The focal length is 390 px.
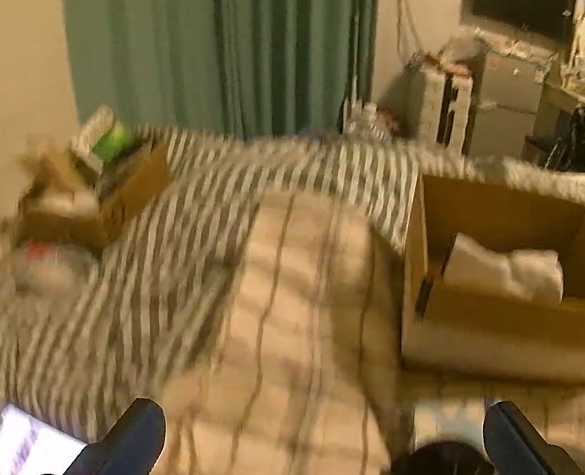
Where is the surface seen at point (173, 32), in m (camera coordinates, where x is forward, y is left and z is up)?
(1.391, 0.497, 0.856)

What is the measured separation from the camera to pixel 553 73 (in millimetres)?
1885

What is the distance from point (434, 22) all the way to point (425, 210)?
211.4cm

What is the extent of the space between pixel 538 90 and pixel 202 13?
185.3 centimetres

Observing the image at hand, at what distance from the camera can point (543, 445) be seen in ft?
0.223

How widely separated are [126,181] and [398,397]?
42.5 centimetres

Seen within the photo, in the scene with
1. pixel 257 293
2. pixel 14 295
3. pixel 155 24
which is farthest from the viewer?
pixel 155 24

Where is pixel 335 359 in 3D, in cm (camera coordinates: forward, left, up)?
(29.1, -3.3, -9.5)

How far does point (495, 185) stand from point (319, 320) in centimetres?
23.9

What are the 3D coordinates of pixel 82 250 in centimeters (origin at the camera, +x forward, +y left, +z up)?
(45.6, 27.6, -0.8)

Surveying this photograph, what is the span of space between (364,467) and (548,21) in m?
2.688

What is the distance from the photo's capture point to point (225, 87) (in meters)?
2.224

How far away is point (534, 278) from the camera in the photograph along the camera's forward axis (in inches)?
12.87

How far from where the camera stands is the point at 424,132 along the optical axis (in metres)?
1.937

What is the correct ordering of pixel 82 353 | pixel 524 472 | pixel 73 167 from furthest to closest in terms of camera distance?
pixel 73 167, pixel 82 353, pixel 524 472

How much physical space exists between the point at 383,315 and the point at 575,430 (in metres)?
0.210

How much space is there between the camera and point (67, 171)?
45.1cm

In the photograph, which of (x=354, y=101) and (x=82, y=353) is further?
(x=354, y=101)

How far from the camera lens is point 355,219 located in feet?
1.295

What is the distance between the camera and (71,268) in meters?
0.438

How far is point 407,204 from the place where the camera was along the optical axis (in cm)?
49.4

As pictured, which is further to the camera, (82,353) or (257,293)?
(82,353)
